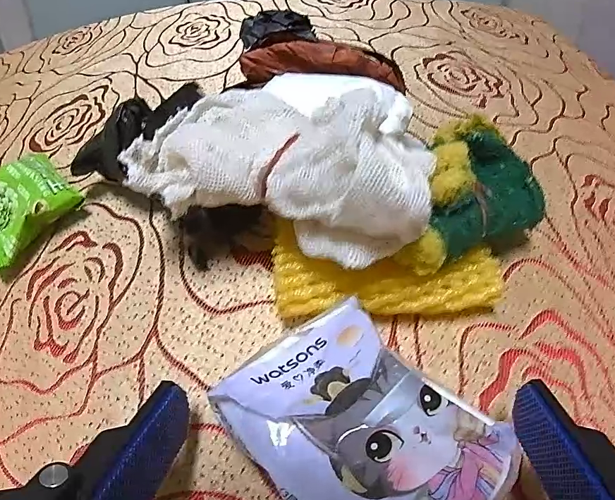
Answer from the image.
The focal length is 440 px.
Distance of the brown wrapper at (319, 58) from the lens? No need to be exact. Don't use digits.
nineteen centimetres

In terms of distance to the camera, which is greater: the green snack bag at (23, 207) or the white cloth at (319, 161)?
the green snack bag

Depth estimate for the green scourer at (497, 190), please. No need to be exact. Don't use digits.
fifteen centimetres

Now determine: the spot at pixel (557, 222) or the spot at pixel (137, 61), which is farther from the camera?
the spot at pixel (137, 61)

